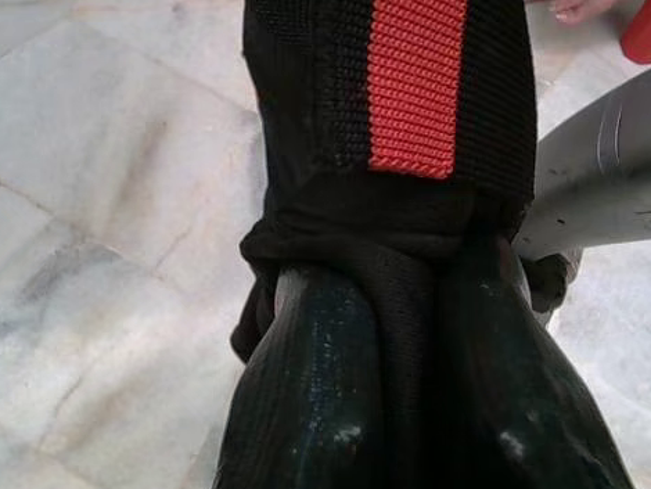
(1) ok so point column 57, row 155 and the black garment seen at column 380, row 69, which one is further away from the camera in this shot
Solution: point column 57, row 155
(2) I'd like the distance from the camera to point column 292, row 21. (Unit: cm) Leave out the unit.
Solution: 7.6
